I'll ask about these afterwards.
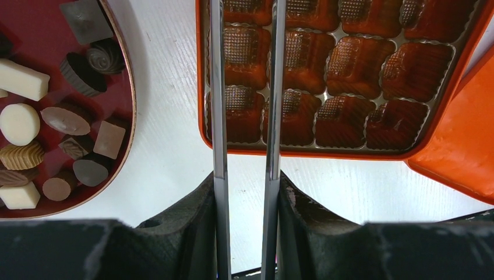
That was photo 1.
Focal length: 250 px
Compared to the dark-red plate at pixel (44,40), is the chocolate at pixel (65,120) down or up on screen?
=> down
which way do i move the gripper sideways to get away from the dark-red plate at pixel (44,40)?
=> right
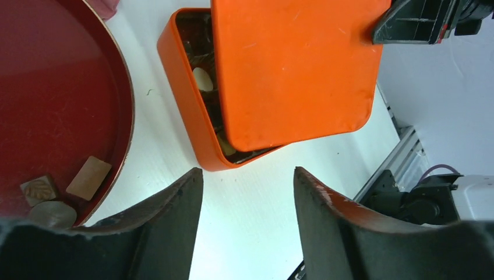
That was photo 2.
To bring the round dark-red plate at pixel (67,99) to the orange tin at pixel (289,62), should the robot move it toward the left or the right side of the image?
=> right
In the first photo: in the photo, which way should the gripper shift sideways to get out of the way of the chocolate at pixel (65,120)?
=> right
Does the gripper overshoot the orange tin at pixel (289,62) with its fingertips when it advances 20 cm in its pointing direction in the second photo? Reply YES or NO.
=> YES
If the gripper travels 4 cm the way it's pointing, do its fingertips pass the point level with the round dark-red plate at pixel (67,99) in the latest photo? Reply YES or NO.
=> NO
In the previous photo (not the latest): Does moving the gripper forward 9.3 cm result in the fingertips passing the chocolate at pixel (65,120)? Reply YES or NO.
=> YES
